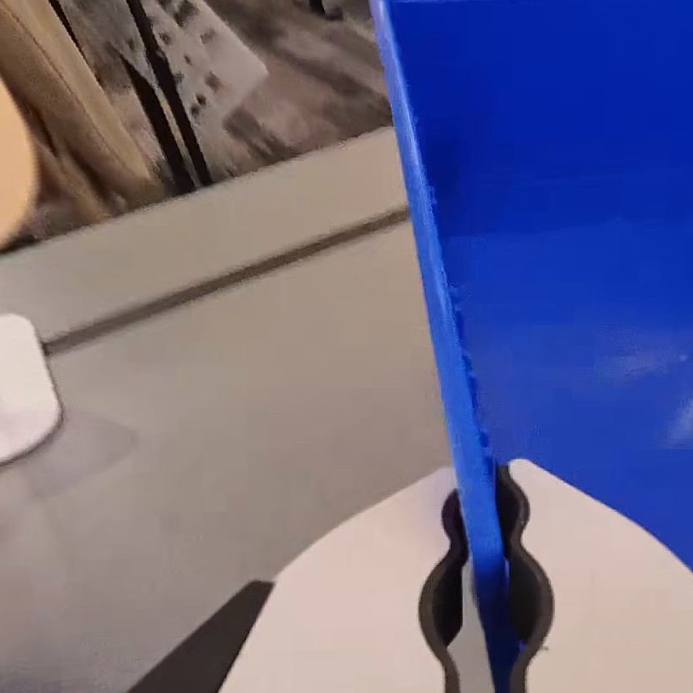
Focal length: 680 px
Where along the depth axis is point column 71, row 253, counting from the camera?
roughly 63.3 cm
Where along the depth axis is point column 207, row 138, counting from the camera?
roughly 313.8 cm
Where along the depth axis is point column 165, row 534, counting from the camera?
roughly 34.4 cm
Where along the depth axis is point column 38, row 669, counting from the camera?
roughly 29.6 cm
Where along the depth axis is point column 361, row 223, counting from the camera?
roughly 57.5 cm
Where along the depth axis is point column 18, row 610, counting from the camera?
roughly 32.7 cm
